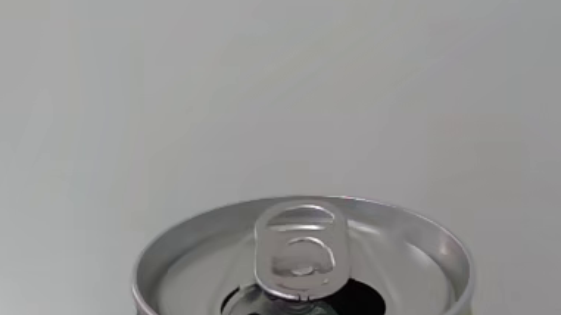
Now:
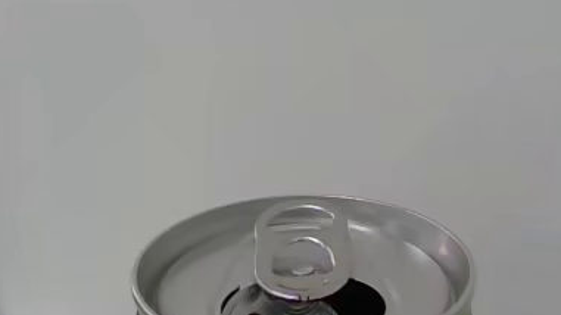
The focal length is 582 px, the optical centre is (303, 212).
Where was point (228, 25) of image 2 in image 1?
out of view
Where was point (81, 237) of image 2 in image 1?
[9, 183]
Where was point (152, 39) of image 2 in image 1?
[40, 13]
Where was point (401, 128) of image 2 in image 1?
[165, 54]
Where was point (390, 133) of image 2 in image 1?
[161, 58]
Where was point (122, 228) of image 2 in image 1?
[33, 168]
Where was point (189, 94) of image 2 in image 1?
[63, 51]
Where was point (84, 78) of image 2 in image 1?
[3, 50]
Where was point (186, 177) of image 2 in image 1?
[66, 115]
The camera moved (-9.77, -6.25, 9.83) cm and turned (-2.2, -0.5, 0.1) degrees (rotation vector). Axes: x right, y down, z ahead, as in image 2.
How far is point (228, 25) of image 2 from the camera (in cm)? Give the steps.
In image 1: out of view, so can't triangulate
Depth ≈ 23.3 cm
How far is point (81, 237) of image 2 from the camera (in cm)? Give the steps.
In image 1: (9, 183)
Lens distortion: small
Corrected for the turn = (9, 183) rotated by (2.2, 0.5, -0.1) degrees = (15, 161)
Parallax in y = 161 − 237 = -76 px
Pixels from centre = 161 − 212 = -51 px
Depth = (focal length × move down − pixels from centre × move ahead) / parallax = (582 × (-6.25) − (-51) × 9.83) / (-76) = (-3637.5 − (-501.33)) / (-76) = -3136.17 / (-76) = 41.3 cm
